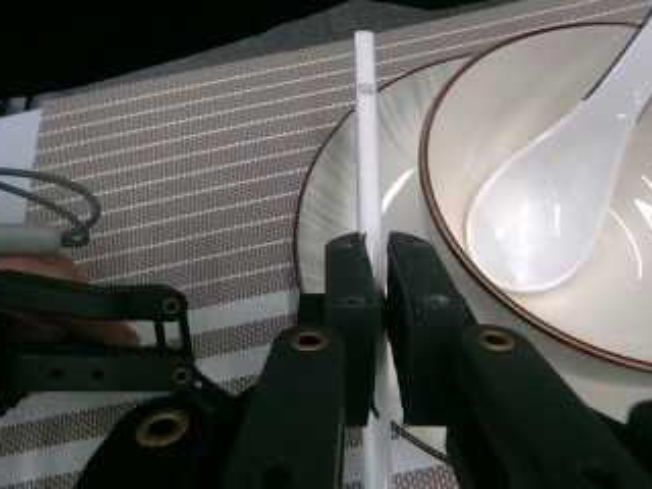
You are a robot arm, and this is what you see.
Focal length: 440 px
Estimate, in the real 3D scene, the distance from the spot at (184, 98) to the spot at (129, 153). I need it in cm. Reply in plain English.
The spot at (184, 98) and the spot at (129, 153) sit about 4.5 centimetres from each other.
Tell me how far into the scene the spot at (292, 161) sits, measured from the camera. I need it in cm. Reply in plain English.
From where the picture was taken, the spot at (292, 161) is about 22.7 centimetres away.
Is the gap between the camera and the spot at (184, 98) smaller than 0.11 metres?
No
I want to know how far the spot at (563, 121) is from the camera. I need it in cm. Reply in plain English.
Measured from the camera, the spot at (563, 121) is 15.0 centimetres away.
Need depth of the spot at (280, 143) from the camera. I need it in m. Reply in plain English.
Looking through the camera, the spot at (280, 143) is about 0.234 metres away.
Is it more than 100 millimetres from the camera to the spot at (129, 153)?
Yes
